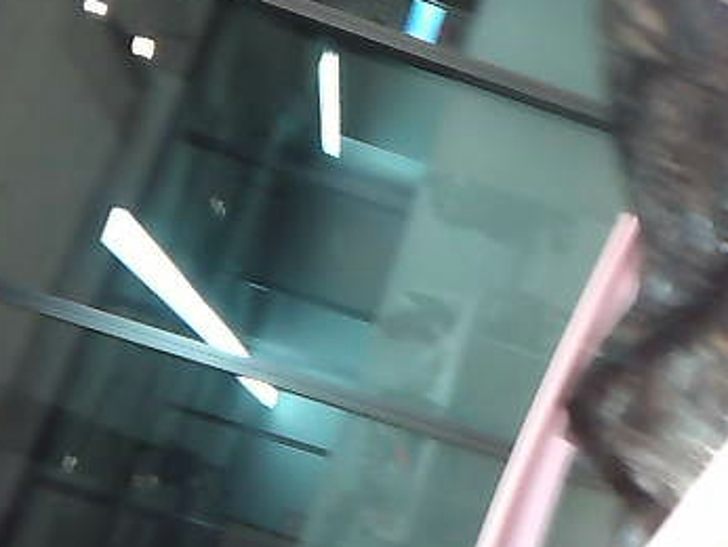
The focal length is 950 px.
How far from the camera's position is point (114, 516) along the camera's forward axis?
3220 millimetres

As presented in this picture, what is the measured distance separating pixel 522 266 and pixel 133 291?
4.285 ft

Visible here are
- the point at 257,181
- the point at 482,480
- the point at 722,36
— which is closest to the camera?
the point at 722,36

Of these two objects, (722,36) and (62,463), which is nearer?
(722,36)

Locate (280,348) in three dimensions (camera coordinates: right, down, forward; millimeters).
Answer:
(-260, 237, 3088)

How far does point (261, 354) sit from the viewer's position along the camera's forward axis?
3044mm

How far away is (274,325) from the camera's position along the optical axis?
3107 mm

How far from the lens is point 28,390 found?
3.340 m

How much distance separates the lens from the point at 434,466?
2750 millimetres

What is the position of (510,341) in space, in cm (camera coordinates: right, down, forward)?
(42.9, 20.2, 279.0)

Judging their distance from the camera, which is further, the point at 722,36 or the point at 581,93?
the point at 581,93

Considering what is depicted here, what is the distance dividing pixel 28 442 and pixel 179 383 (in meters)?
0.536

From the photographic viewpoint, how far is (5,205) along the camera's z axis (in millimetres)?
3193

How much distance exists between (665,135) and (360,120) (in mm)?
2976

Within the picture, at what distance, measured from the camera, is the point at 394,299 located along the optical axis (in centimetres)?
288.4

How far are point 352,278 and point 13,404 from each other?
120.2cm

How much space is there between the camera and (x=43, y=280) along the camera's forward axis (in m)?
3.368

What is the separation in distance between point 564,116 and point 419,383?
0.932 metres

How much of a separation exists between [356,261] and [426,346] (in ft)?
1.396

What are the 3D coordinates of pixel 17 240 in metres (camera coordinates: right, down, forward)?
(-1.101, -0.104, 3.270)

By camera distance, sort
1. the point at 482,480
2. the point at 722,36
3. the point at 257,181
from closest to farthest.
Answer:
1. the point at 722,36
2. the point at 482,480
3. the point at 257,181

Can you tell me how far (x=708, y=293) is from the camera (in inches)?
6.31
